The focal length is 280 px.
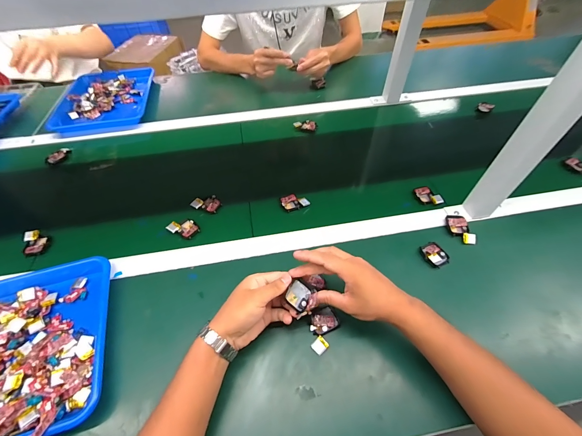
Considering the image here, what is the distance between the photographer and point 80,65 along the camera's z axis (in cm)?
102.6

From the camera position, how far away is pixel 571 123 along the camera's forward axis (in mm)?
371

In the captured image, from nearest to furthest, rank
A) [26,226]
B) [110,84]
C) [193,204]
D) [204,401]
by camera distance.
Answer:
[204,401] < [193,204] < [110,84] < [26,226]

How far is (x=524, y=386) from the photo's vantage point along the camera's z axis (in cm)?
31.3

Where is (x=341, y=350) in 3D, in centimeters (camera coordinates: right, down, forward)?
(7.4, 19.7, 40.9)

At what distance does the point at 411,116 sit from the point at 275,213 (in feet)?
2.046

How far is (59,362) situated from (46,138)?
62.3cm

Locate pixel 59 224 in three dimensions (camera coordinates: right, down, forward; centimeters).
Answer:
(-126.8, 3.8, 151.4)

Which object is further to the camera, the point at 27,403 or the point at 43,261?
the point at 43,261

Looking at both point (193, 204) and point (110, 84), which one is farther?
point (110, 84)

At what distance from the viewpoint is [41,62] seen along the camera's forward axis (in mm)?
665

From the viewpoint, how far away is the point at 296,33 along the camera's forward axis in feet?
3.110

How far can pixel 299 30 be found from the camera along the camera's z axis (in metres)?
0.941

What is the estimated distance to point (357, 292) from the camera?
0.354 meters

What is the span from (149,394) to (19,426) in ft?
0.471

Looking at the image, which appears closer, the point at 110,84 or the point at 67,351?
the point at 67,351

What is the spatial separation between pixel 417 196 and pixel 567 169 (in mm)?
340

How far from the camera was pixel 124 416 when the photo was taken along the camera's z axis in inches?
14.46

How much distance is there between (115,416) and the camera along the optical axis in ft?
1.207

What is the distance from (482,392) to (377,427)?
0.442 feet

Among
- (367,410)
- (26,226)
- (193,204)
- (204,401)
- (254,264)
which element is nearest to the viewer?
(204,401)

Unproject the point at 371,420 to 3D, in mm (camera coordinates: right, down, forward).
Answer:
(105, 264, 358)

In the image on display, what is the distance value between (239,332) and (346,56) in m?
0.942
